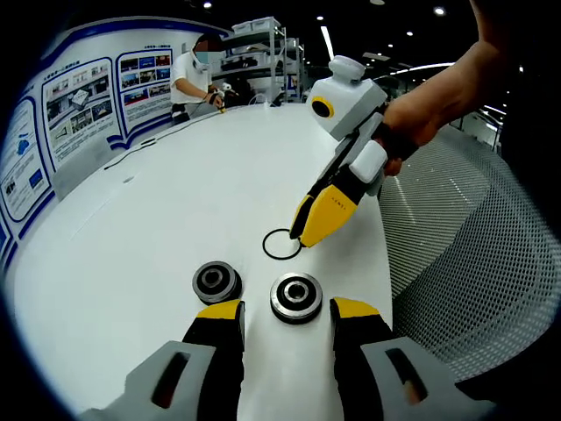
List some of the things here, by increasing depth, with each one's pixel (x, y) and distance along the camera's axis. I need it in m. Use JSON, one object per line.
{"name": "metal ball bearing", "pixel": [295, 298], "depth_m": 0.134}
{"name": "metal ball bearing", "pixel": [215, 282], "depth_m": 0.143}
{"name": "white storage bin", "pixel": [261, 58], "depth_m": 1.797}
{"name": "metal storage shelf", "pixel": [265, 70], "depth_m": 2.008}
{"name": "white storage bin", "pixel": [292, 67], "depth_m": 2.604}

